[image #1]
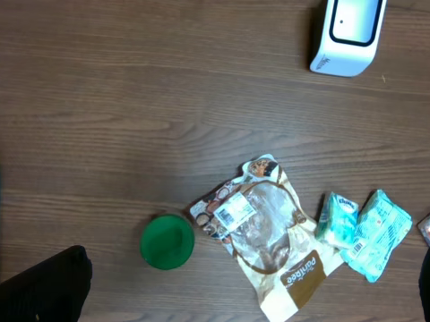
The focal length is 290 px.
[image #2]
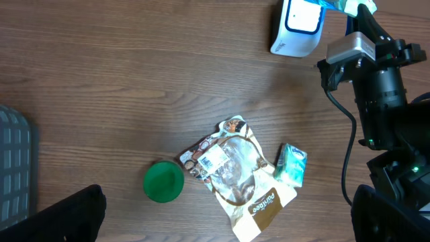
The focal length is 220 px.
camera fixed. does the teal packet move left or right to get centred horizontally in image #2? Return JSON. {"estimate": "left"}
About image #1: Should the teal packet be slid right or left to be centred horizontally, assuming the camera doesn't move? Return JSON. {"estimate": "left"}
